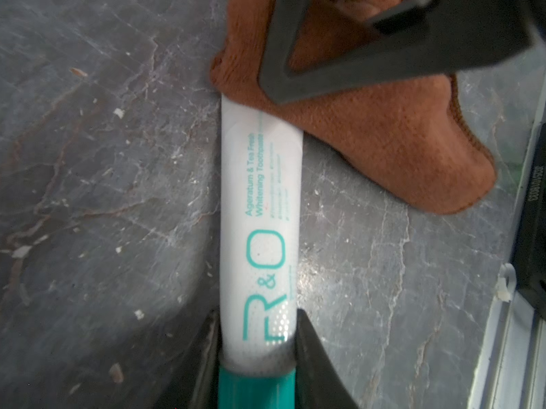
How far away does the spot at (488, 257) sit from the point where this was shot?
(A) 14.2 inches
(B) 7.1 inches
(B)

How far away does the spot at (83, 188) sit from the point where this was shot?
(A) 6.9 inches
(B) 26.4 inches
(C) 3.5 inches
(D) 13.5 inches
(C)

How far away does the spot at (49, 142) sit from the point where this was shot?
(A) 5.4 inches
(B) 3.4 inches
(B)

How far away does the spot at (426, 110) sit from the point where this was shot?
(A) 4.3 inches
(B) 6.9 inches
(A)

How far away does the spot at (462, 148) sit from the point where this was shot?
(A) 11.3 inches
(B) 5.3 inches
(B)

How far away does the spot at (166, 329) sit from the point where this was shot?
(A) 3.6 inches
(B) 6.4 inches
(A)

